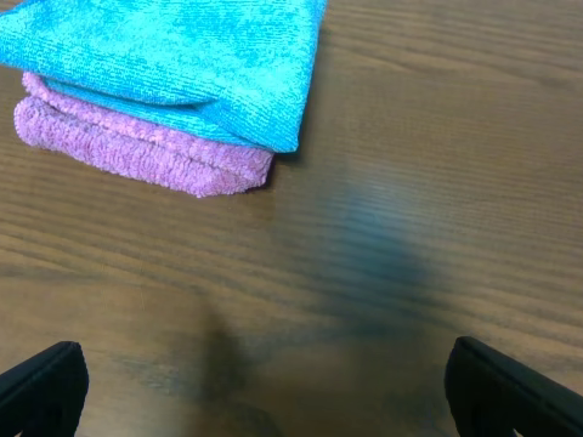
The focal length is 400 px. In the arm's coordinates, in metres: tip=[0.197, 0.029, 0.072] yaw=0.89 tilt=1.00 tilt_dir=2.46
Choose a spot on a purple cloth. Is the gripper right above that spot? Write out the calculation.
Purple cloth: pixel (136, 149)
Where the gripper would land: (254, 400)
Error right in the image ≈ -0.067 m
Error up in the image ≈ 0.122 m
Image right, in the arm's axes = (cos(yaw), sin(yaw)) = (cos(0.89), sin(0.89)) = (0.629, 0.777)
Image up, in the arm's axes = (-sin(yaw), cos(yaw)) = (-0.777, 0.629)
Move = error right × image right + error up × image up = -0.067 × (0.629, 0.777) + 0.122 × (-0.777, 0.629) = (-0.137, 0.025) m
Goal = tip + move = (0.197, 0.029) + (-0.137, 0.025) = (0.060, 0.054) m
Distance to move = √((-0.137)² + 0.025²) = 0.139 m
Lined up (within 0.02 m)? 0.139 ≥ 0.02, so no
